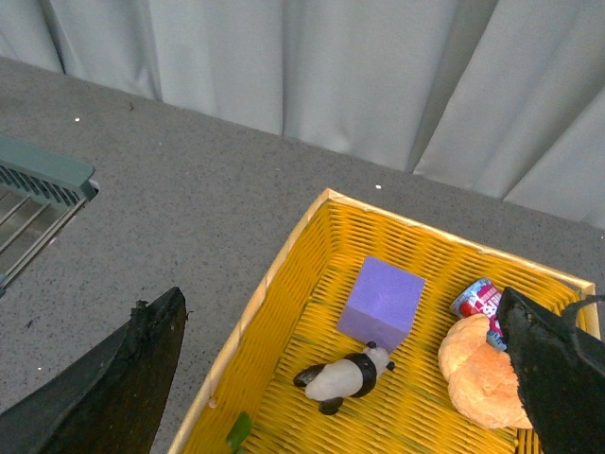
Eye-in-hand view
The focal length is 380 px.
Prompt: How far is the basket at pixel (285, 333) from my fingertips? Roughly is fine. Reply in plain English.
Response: Roughly 27 centimeters.

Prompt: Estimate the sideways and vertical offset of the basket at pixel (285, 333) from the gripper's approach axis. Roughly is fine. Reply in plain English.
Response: Shift 3 centimeters to the left and 20 centimeters down.

